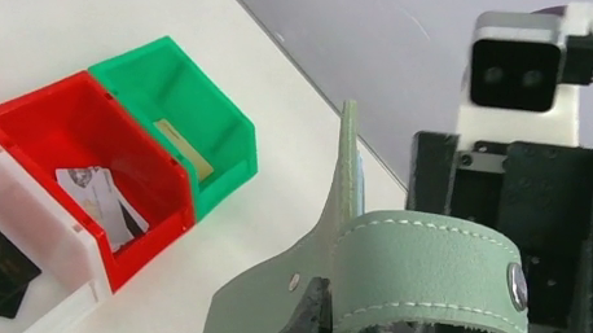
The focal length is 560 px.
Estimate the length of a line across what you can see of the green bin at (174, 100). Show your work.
Physical size ≈ 18.1 cm
Edge pixels: (135, 49), (236, 187)
Apparent size = sqrt((236 - 135)^2 + (187 - 49)^2) = 171 px
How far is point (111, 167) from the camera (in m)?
0.583
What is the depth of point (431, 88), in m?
0.882
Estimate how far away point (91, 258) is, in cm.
46.5
